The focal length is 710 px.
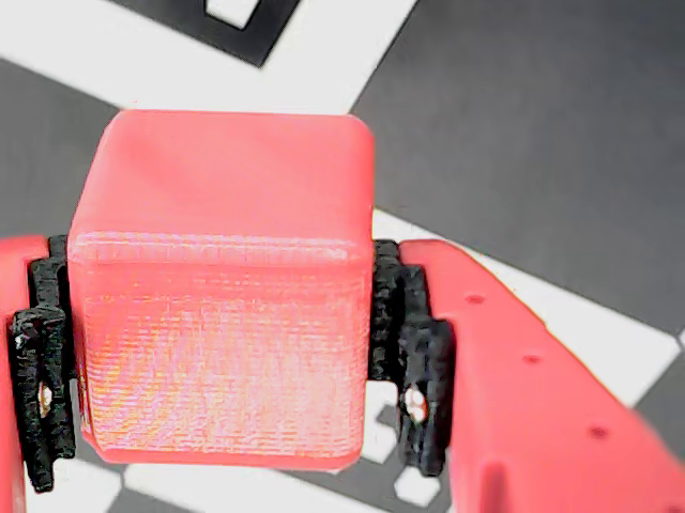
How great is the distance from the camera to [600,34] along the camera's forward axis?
187 mm

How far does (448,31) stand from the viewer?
0.187m

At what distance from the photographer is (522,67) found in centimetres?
19.1

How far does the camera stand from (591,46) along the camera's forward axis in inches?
7.41

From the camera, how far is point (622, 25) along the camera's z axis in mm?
186

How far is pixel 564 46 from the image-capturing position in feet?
0.618

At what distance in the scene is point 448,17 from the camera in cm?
18.5

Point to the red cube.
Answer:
[219, 289]
